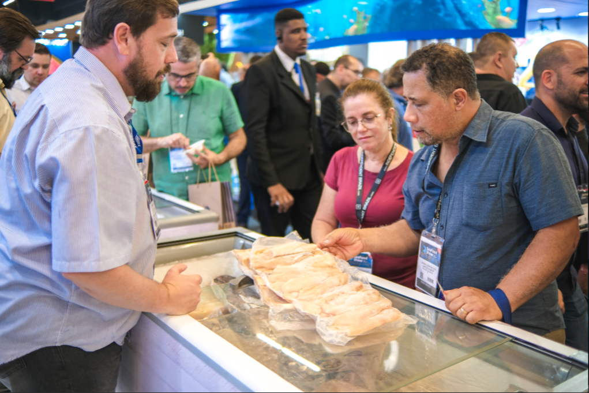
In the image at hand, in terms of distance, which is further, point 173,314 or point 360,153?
point 360,153

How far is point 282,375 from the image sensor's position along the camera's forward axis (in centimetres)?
103

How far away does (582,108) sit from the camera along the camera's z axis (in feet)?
7.95

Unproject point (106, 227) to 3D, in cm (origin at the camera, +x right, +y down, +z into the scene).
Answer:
(-44, 7, 110)

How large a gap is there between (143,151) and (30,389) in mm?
2076

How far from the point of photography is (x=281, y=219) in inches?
150

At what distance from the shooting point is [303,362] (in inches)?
42.8

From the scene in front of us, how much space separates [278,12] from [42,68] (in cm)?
184

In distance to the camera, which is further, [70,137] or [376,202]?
[376,202]

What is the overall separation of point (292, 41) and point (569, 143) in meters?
2.13

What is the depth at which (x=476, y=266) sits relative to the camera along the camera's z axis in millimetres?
1613

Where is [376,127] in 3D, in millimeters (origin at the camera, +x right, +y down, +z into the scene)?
(420, -352, 2396)

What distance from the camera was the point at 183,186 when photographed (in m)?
3.23

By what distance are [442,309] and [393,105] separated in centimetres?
147

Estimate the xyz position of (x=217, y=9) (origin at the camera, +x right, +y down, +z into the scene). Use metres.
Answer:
(-0.59, -1.42, 3.55)

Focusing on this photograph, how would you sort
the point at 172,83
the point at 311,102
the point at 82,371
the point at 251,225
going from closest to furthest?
the point at 82,371
the point at 172,83
the point at 311,102
the point at 251,225

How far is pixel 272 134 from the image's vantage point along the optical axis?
3.76 meters

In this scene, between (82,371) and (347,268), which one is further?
(347,268)

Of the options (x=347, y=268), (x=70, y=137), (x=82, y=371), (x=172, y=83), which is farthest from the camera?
(x=172, y=83)

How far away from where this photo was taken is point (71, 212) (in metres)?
1.07

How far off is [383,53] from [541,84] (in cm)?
695

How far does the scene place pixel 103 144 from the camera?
3.60ft

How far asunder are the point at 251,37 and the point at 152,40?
4.42 meters
